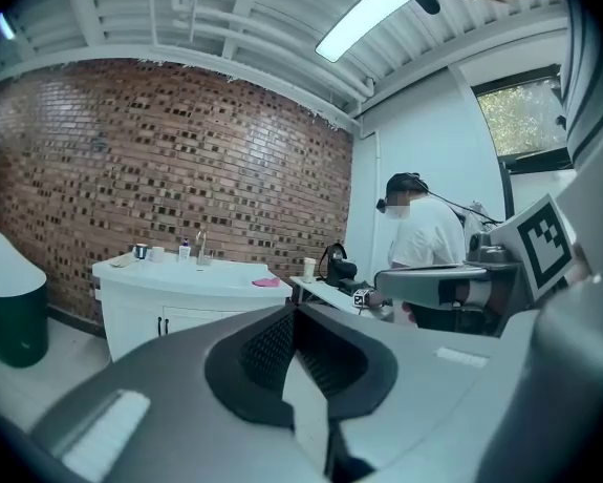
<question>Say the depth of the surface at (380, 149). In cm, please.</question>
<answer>roughly 143 centimeters</answer>
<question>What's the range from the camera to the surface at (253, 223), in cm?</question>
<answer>roughly 123 centimeters</answer>
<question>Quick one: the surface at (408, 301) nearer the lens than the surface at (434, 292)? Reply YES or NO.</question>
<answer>NO</answer>
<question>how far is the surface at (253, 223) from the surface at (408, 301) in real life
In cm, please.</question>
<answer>roughly 122 centimeters</answer>
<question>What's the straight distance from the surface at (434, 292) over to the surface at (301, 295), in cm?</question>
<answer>roughly 135 centimeters</answer>
